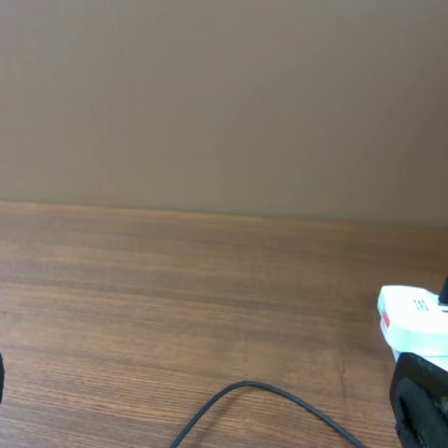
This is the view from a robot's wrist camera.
[INFO] forward reach from the gripper tips to the socket at <431, 316>: 185 mm.
[INFO] the socket at <431, 316> L-R distance from jaws: Right 182 mm.
